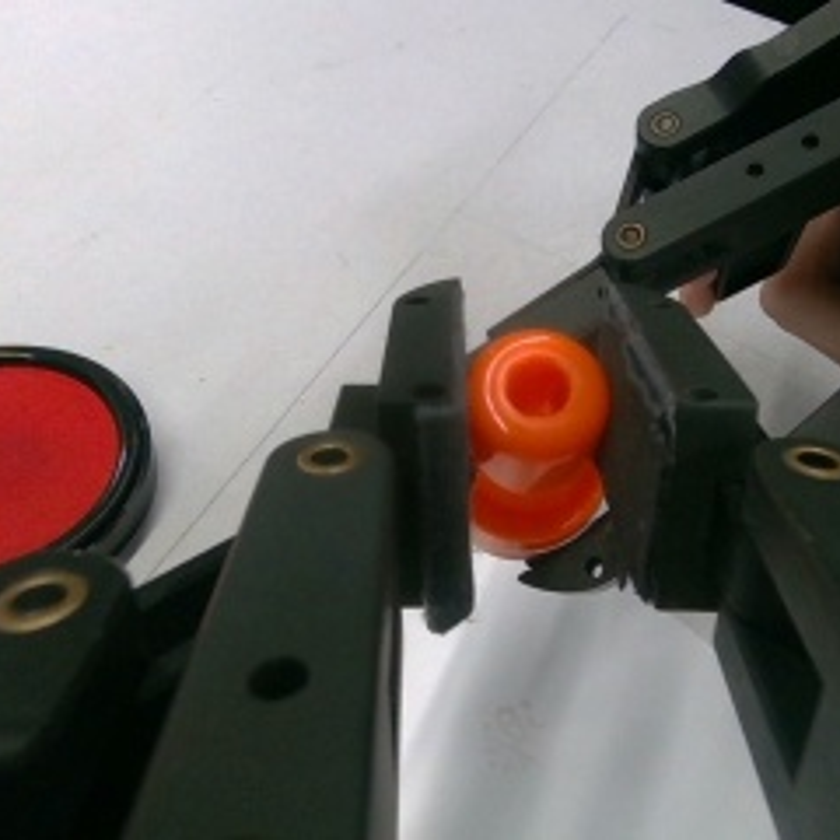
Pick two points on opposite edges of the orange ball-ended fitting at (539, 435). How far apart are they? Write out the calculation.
Physical size ~ 3.3 cm
Opposite edges: (539, 330), (539, 551)
Size in the image = 551 - 330 = 221 px
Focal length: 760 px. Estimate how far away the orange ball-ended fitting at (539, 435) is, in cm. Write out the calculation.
Depth = focal length * physical size / size in the image = 760 * 3.3 / 221 = 11.3 cm
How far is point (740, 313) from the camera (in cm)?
26.6
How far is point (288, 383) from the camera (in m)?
0.215
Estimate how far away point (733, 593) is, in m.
0.082
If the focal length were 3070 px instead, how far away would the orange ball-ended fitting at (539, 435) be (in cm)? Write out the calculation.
Depth = focal length * physical size / size in the image = 3070 * 3.3 / 221 = 45.8 cm
